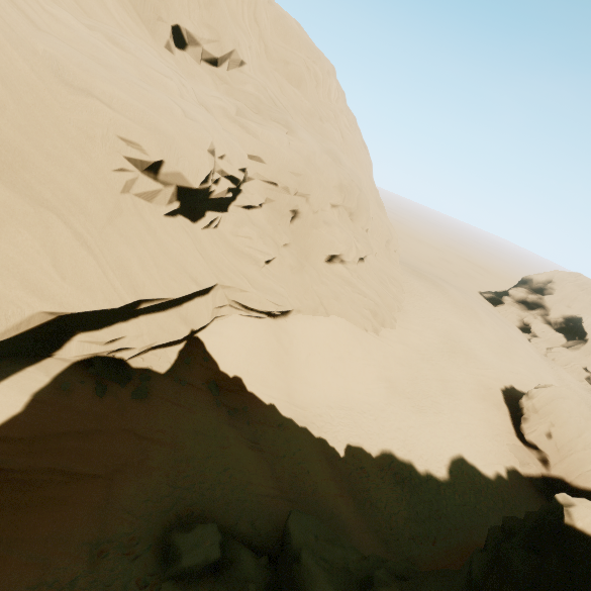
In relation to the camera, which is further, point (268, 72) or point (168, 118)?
point (268, 72)

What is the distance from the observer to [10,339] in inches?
377

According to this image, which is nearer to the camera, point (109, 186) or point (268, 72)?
point (109, 186)

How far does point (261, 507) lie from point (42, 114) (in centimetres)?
1532

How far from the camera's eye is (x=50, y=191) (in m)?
9.28

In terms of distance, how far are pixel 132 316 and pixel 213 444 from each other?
253 inches

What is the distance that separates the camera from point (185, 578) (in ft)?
31.9

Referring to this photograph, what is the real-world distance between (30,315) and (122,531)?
6.97 m

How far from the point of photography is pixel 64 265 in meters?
9.37

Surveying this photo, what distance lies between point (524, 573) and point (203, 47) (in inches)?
1002

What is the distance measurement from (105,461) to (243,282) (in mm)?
10164

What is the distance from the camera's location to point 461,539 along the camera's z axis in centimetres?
1782

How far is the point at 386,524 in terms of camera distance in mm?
17120

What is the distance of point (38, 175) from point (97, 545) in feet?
34.6

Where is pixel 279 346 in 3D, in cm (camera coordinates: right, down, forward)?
(-101, 322, 2073)

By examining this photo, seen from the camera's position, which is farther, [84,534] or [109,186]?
[109,186]

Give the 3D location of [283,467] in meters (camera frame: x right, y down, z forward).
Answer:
(-0.57, 8.42, 15.92)

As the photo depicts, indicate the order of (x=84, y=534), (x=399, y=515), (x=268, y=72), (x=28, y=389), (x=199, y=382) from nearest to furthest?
(x=84, y=534) < (x=28, y=389) < (x=199, y=382) < (x=399, y=515) < (x=268, y=72)

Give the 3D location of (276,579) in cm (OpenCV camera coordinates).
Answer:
(-59, 885, 1013)

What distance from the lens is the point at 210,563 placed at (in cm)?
986

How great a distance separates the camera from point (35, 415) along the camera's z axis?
9.91m

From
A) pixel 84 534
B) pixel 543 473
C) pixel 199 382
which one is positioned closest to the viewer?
pixel 84 534

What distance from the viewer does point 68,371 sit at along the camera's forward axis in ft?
37.6
